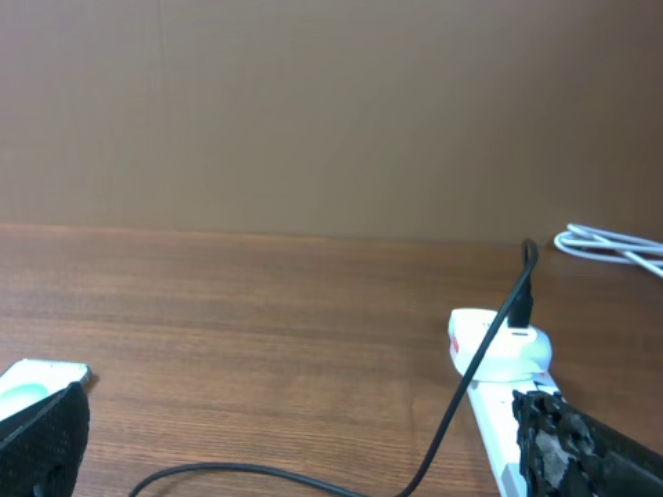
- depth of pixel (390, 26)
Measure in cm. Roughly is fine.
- 53 cm
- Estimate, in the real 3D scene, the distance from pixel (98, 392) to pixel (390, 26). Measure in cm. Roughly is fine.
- 49 cm
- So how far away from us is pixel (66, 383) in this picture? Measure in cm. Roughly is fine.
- 34 cm
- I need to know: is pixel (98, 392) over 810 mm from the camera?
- no
